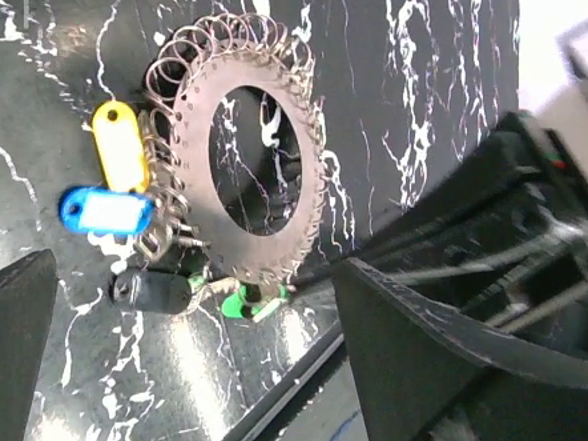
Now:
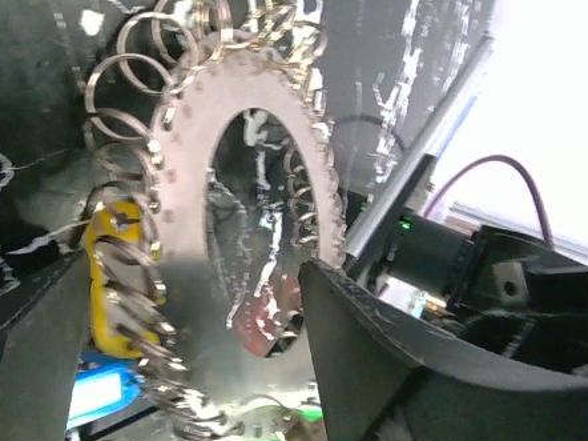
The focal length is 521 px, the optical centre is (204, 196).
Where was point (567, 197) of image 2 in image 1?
out of view
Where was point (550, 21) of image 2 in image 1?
hidden
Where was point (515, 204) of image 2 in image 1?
out of view
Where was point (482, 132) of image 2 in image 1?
hidden
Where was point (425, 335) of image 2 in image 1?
on the gripper
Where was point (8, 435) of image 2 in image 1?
on the gripper
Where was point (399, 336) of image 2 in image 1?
on the gripper
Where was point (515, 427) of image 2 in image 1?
on the gripper
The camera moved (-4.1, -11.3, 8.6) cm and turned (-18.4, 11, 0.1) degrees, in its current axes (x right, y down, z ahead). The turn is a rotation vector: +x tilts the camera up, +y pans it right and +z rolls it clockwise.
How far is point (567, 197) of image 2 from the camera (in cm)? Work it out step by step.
Match in image 1: out of view, so can't triangulate
Estimated depth ≈ 72.0 cm
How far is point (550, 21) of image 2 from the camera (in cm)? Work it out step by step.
Match in image 1: hidden, so can't triangulate
Estimated depth ≈ 57.0 cm
